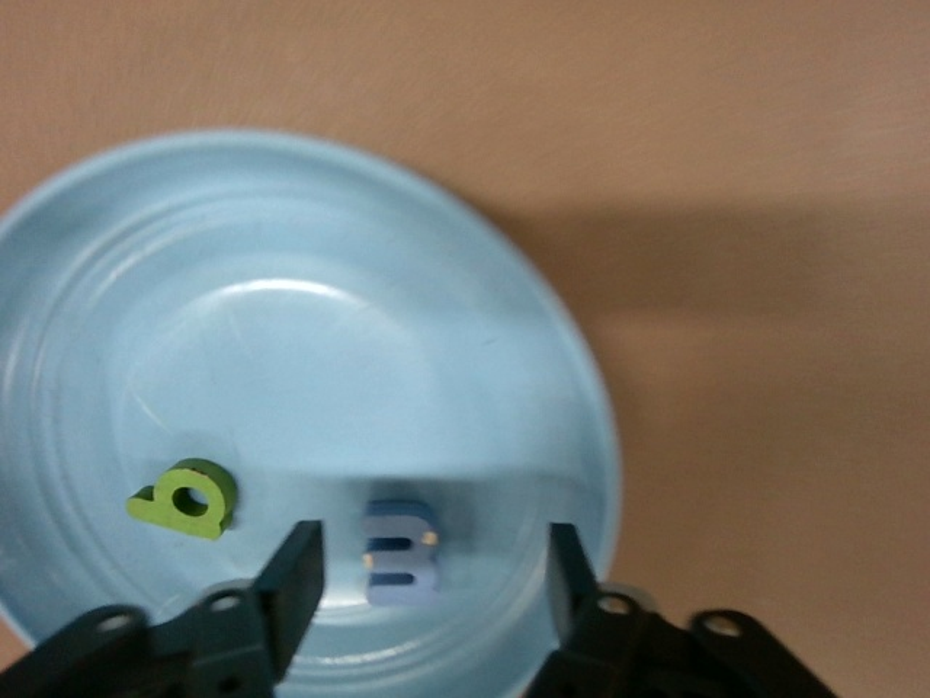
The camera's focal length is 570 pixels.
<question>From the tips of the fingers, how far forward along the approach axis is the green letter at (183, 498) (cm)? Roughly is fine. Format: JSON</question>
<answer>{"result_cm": 2}</answer>
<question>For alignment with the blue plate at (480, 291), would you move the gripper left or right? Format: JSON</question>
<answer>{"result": "right"}</answer>
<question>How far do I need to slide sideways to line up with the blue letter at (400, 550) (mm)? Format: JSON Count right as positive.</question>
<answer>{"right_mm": -12}</answer>
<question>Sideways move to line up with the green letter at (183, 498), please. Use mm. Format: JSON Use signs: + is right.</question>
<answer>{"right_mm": -82}</answer>
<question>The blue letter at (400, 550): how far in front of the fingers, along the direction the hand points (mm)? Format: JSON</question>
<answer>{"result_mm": 14}</answer>
